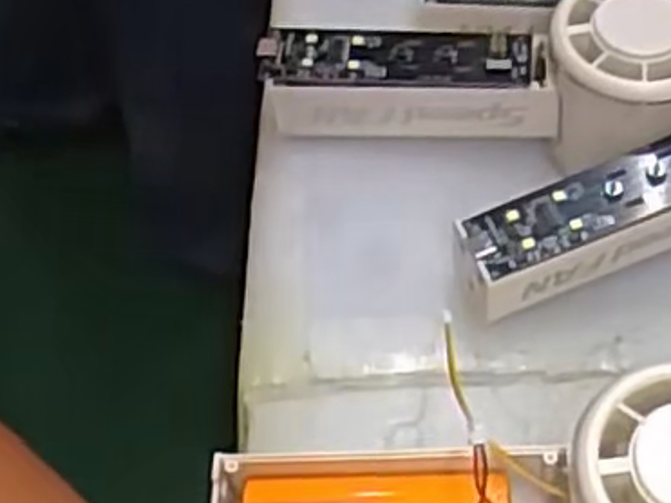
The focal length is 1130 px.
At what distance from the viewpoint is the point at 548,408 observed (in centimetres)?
35.1

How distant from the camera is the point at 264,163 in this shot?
1.333ft

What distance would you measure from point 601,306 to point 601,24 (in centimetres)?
9.4

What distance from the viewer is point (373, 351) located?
1.194ft

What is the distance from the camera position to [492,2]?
40.4 centimetres

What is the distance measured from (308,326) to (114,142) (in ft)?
3.20

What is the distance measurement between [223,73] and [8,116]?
11.04 inches

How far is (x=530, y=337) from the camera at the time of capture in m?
0.36

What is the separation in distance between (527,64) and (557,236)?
69mm

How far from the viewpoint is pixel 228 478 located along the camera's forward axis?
313 millimetres

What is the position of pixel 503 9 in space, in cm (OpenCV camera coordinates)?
(6.1, -8.8, 40.2)

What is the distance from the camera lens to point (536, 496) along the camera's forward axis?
11.98 inches

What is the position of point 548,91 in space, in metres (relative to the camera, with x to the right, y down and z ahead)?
(0.072, -0.054, 0.374)

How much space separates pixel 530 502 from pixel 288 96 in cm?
16.1

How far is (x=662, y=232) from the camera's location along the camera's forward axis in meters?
0.36

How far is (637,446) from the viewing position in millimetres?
281

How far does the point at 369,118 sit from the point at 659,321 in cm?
12.0

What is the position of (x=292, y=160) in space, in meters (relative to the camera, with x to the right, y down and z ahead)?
(-0.015, -0.033, 0.402)
